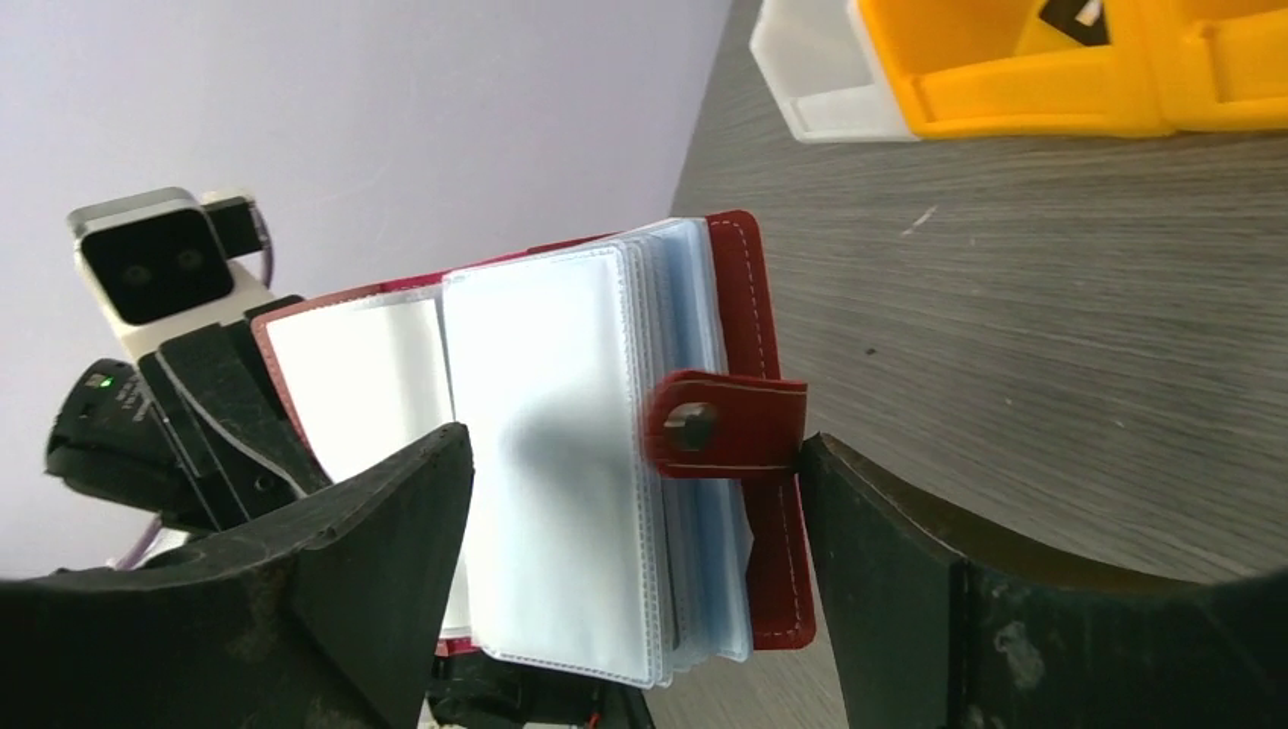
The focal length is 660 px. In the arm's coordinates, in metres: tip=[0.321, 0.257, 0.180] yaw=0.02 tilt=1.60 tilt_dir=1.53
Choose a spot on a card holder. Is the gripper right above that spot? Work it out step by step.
Card holder: pixel (562, 456)
Going straight down, the gripper lands at: (634, 440)
Offset right in the image ≈ -0.006 m
Offset up in the image ≈ -0.005 m
Image right, in the arm's axes = (cos(yaw), sin(yaw)) = (cos(0.02), sin(0.02)) = (1.000, 0.020)
Image up, in the arm's axes = (-sin(yaw), cos(yaw)) = (-0.020, 1.000)
Move = offset right * image right + offset up * image up = -0.006 * (1.000, 0.020) + (-0.005) * (-0.020, 1.000) = (-0.006, -0.005) m
New position = tip + move = (0.321, 0.257) + (-0.006, -0.005) = (0.315, 0.252) m
Distance to move = sqrt((-0.006)^2 + (-0.005)^2) = 0.008 m
Lined up (within 0.02 m)? 0.008 < 0.02, so yes
